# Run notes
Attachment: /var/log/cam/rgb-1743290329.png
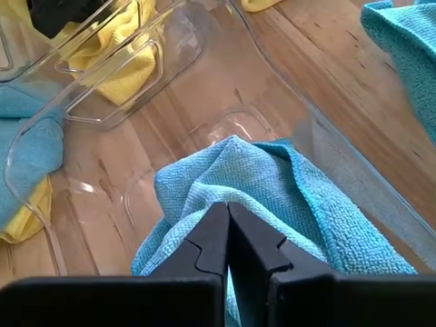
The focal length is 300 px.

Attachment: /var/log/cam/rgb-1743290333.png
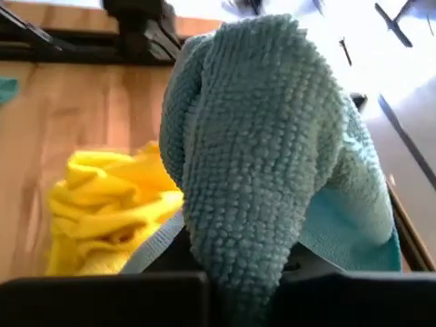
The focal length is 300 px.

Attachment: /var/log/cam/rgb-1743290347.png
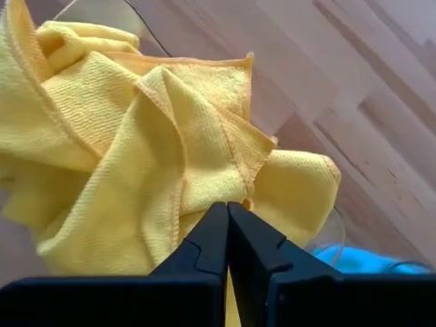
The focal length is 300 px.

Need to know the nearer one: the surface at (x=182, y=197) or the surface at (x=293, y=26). The surface at (x=182, y=197) is nearer the lens.
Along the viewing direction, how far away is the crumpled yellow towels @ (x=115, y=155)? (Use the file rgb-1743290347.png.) About 16 cm.
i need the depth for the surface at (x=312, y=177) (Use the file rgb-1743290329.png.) Roughly 18 cm from the viewpoint.
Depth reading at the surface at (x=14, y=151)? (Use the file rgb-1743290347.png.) About 15 cm.
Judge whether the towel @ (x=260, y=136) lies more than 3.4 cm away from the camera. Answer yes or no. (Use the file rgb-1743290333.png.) yes
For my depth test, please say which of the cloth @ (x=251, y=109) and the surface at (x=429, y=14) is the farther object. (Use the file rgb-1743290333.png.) It would be the surface at (x=429, y=14).
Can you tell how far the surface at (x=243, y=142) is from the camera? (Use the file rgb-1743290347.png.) 19 cm from the camera.
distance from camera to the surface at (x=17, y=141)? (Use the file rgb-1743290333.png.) Approximately 40 cm.
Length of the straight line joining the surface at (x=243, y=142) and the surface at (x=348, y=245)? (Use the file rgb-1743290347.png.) About 21 cm, straight-line.
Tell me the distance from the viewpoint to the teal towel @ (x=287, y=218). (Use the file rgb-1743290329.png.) It's 17 cm away.
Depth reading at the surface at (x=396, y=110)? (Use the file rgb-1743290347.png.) The surface at (x=396, y=110) sits about 34 cm away.
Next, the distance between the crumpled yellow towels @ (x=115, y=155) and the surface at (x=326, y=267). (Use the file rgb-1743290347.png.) Roughly 13 cm.
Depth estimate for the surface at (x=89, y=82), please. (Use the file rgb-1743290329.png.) 28 cm or so.
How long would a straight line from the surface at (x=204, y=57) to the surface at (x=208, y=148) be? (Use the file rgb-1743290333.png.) It comes to 3 cm.
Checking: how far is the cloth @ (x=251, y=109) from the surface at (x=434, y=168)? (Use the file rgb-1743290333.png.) It comes to 221 cm.
